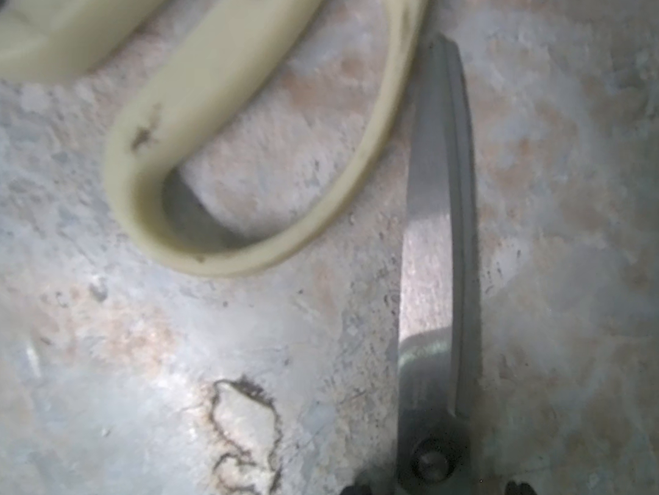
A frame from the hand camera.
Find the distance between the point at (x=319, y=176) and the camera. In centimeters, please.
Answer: 8.6 centimeters
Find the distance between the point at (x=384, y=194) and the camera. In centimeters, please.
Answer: 8.5 centimeters
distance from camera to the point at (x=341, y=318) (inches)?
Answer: 3.5 inches
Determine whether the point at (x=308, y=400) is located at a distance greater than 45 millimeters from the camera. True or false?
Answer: True
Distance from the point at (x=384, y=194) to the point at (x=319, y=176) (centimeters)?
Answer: 1.3 centimeters
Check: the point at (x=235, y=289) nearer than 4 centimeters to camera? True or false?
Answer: False
